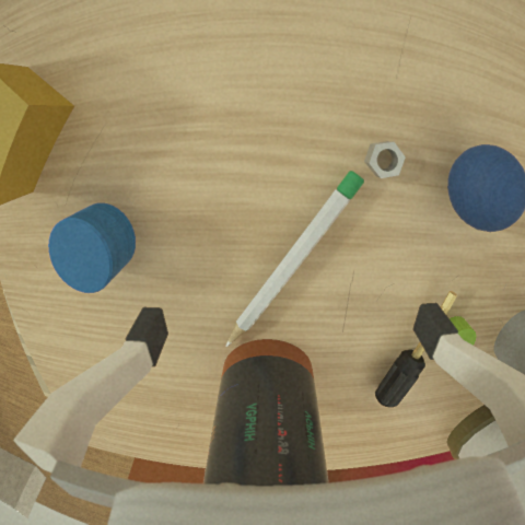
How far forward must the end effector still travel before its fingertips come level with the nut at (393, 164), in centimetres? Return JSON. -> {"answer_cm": 4}
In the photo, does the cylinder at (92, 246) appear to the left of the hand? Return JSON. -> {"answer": true}
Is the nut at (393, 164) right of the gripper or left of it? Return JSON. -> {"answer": "right"}
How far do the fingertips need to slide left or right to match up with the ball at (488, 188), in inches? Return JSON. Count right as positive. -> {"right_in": 3}
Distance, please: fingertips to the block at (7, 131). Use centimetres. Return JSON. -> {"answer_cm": 16}
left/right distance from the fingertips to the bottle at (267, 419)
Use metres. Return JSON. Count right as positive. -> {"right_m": -0.01}
